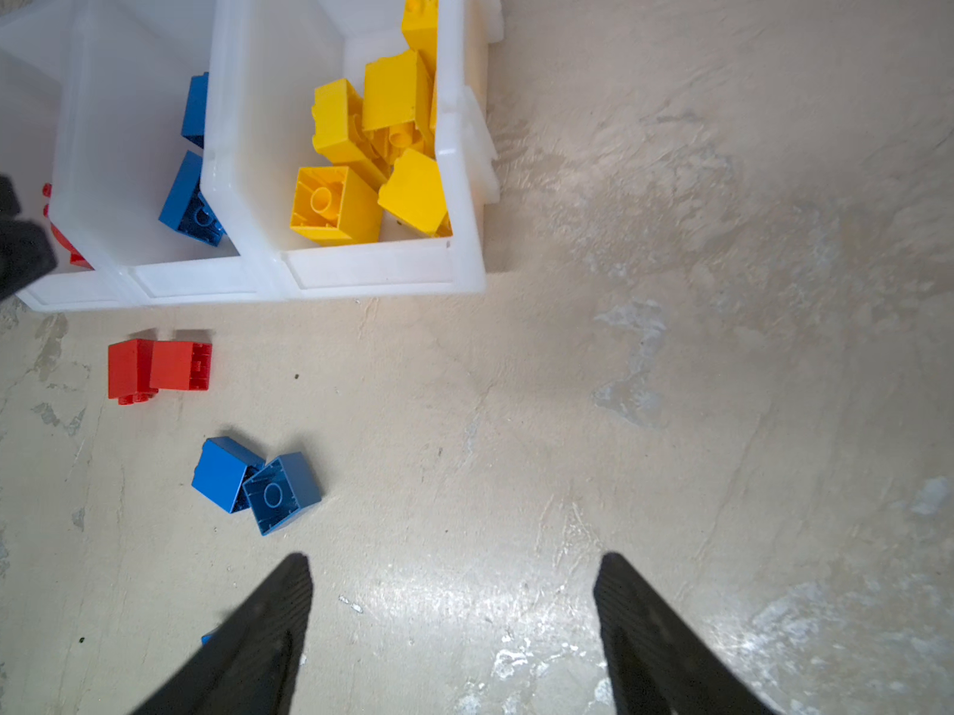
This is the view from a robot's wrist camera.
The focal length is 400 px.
Question: If the robot shifts sideways to the camera's right, does it go toward or away from the blue brick @ <279, 490>?
1: away from 2: toward
Answer: 1: away from

Question: If this photo were placed immediately to the right of another photo, would the blue brick @ <279, 490> be closer to the join than to this photo's outer edge?
1: yes 2: no
Answer: 1: yes

